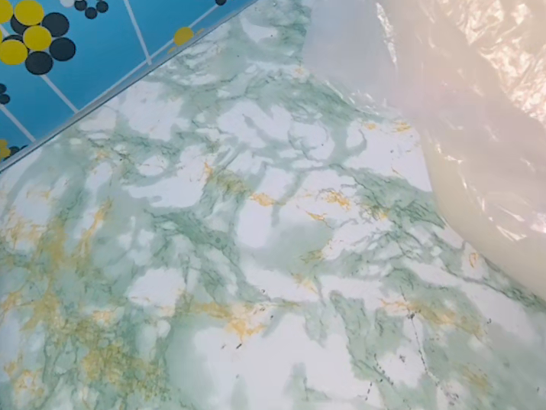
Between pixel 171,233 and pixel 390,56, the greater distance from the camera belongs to pixel 171,233.
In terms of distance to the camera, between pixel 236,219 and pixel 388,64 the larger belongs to pixel 236,219.
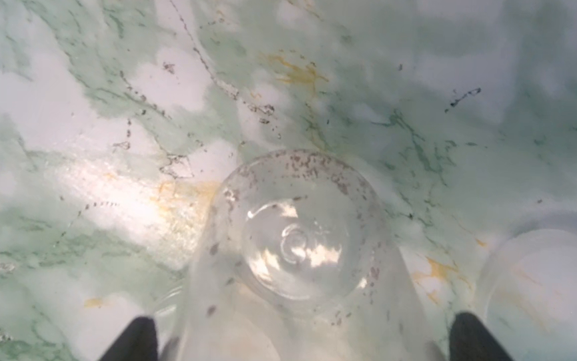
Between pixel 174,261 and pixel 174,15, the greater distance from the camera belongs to pixel 174,261.
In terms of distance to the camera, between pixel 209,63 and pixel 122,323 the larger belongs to pixel 122,323.
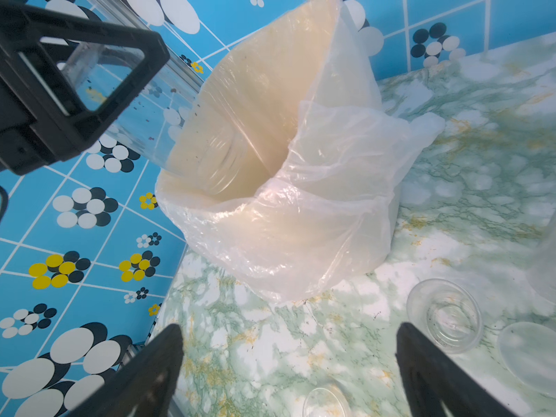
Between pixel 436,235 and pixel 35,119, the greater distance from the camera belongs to pixel 436,235.
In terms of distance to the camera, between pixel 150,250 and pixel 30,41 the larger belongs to pixel 150,250.
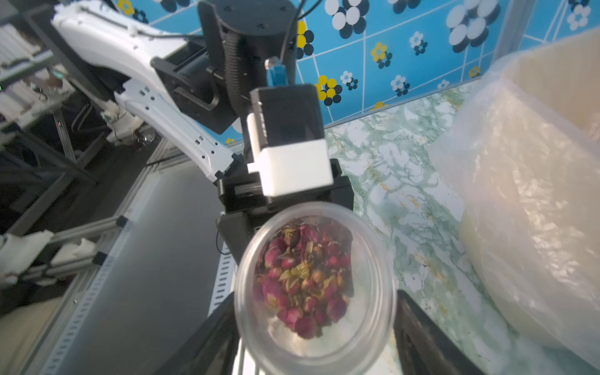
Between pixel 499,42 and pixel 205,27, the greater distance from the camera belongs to pixel 499,42.
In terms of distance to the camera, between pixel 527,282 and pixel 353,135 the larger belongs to pixel 353,135.
